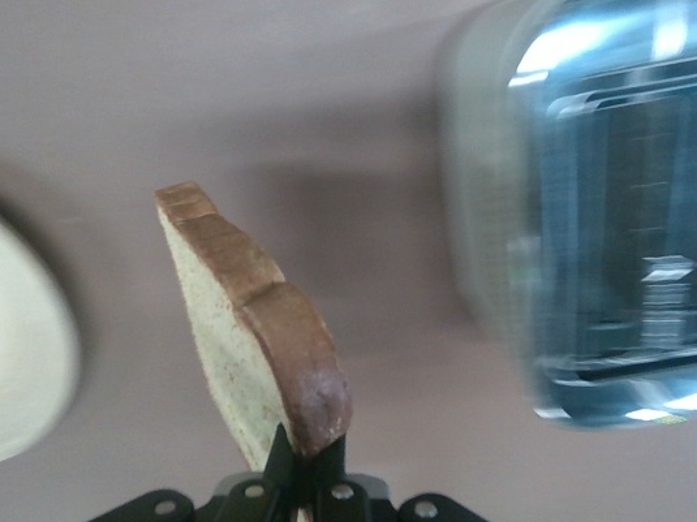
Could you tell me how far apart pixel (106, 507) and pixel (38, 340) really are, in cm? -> about 23.3cm
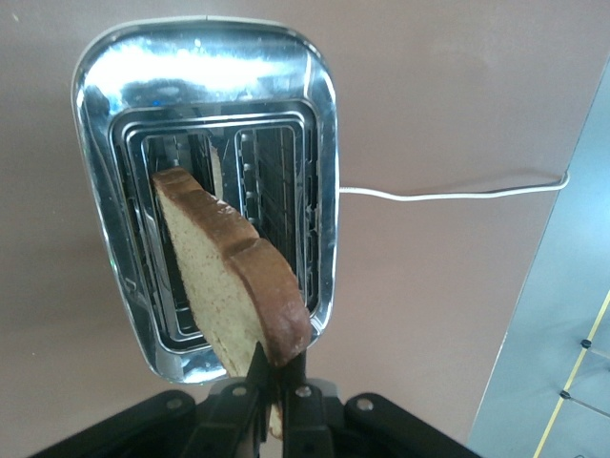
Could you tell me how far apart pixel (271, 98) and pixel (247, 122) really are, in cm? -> about 2.0cm
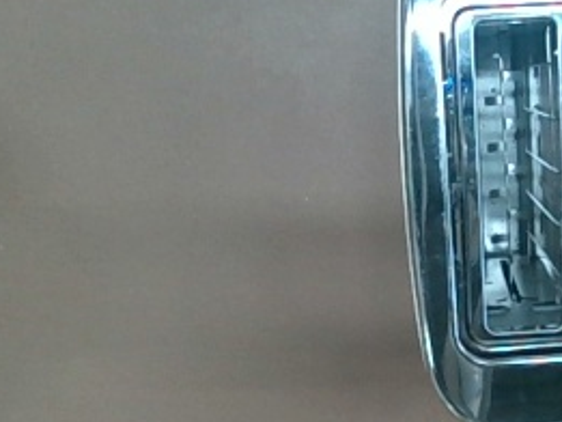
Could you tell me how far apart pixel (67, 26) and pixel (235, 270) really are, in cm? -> about 19.1cm
